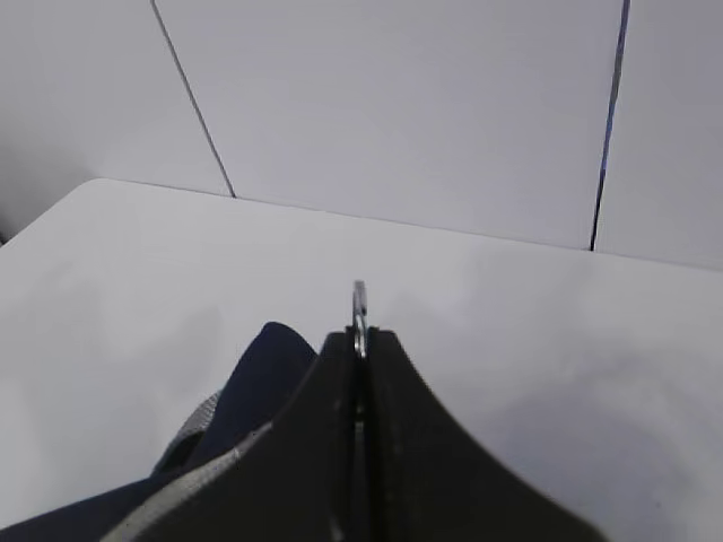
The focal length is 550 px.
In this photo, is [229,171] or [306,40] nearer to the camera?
[306,40]

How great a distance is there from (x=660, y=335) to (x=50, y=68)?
0.677m

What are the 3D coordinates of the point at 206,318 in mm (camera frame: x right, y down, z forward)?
(-150, 65, 529)

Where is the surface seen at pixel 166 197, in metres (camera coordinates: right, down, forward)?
(-0.252, -0.068, 0.709)

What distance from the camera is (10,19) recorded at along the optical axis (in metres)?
0.606

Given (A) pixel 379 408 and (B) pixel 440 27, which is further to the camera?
(B) pixel 440 27

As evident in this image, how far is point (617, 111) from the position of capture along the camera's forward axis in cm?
40.9

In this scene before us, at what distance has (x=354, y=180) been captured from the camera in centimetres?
57.2

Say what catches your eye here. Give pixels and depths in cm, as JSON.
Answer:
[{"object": "white panelled wall", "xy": [395, 102], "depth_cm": 48.2}]

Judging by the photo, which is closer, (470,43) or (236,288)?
(470,43)

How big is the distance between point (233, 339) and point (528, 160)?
30.2 cm

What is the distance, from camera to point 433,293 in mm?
496

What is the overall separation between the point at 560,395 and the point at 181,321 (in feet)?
1.136

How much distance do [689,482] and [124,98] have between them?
62.9cm

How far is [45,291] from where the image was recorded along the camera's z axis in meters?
0.612

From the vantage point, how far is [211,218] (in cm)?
65.4

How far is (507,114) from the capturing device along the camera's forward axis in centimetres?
44.6

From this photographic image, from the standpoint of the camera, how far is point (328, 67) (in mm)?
484
